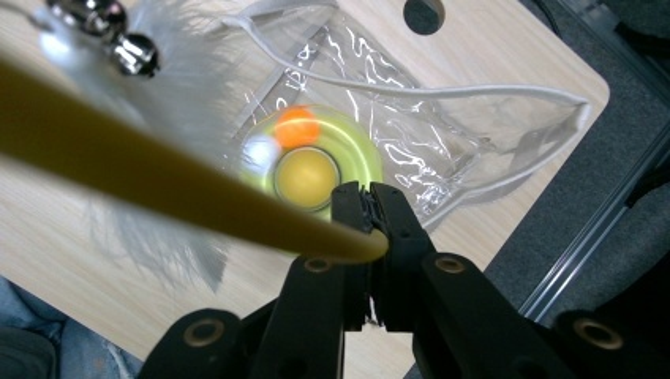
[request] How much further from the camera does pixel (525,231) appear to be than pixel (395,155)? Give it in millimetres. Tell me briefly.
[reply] The camera's distance to pixel (525,231) is greater than its distance to pixel (395,155) by 733 mm.
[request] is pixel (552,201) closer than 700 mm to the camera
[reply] no
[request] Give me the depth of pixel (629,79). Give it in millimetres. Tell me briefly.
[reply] From the lens, pixel (629,79) is about 1124 mm away.
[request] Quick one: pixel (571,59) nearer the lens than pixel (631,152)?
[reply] yes
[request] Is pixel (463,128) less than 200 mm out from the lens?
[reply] no
